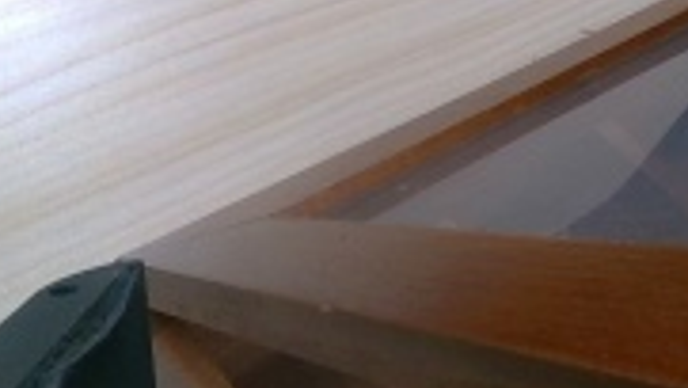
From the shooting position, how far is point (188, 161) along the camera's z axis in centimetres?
25.2

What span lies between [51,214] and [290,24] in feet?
0.381

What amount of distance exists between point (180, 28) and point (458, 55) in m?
0.101

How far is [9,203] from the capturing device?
0.230 m

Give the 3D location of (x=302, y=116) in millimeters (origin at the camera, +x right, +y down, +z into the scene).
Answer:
(-13, -25, 274)

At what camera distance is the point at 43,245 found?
22.3 centimetres

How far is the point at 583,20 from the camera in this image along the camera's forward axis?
34.3 cm

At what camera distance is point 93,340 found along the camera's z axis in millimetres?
80

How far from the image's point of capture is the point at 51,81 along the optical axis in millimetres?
263

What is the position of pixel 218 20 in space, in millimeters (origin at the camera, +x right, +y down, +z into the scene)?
(-44, -60, 298)

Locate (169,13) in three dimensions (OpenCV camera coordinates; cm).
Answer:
(-6.0, -6.2, 29.5)

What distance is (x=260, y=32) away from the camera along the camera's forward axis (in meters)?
0.298

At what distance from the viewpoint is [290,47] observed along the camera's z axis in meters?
0.295

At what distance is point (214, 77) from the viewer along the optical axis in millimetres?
278

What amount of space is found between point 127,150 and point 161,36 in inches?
2.14
